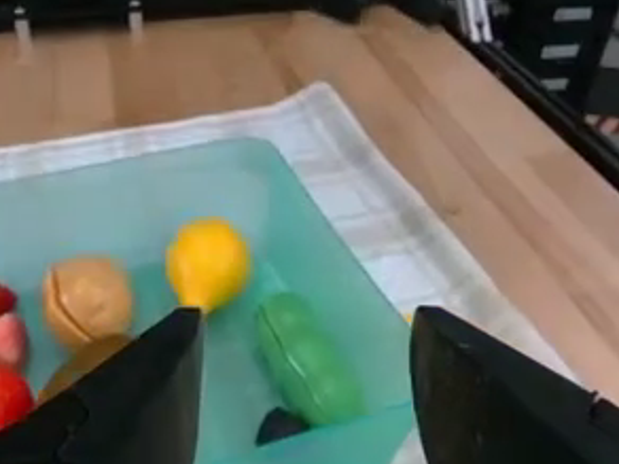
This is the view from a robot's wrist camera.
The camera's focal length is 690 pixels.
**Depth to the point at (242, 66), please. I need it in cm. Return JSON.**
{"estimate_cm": 60.2}

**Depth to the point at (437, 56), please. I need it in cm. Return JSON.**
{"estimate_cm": 64.5}

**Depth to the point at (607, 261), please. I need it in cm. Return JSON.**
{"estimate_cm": 42.3}

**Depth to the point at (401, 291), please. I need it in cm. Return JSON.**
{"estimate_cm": 38.3}

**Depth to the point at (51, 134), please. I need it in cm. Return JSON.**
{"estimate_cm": 49.7}

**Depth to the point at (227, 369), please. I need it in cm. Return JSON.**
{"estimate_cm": 33.0}

